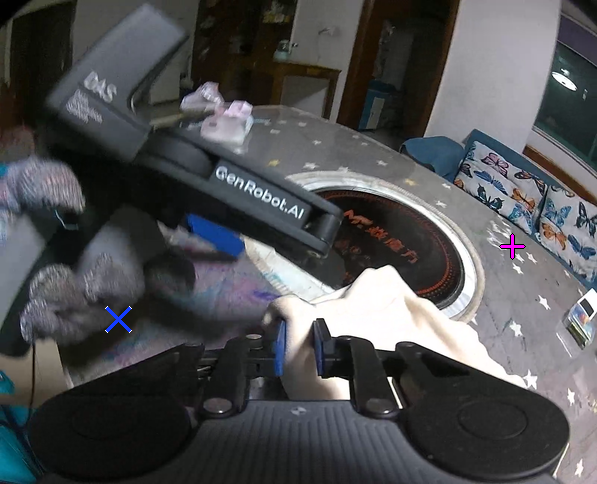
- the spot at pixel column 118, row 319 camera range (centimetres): 18.0
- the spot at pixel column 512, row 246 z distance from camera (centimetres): 37.8
